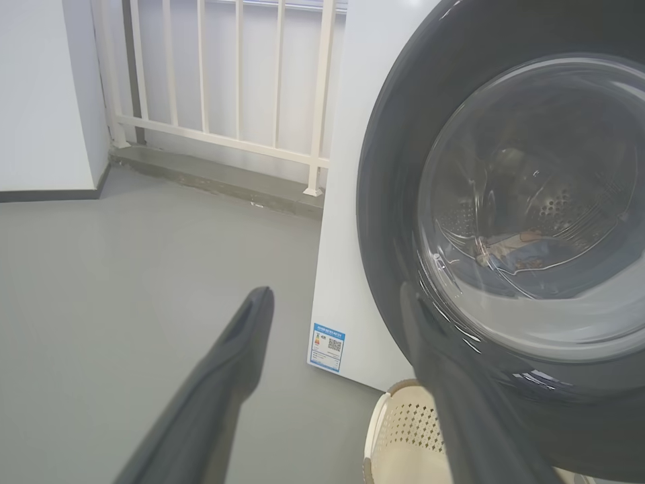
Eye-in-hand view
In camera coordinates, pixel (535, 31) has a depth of 33cm.
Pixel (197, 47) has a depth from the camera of 139cm.
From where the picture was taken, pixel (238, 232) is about 127cm away.
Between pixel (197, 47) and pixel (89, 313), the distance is 112cm.
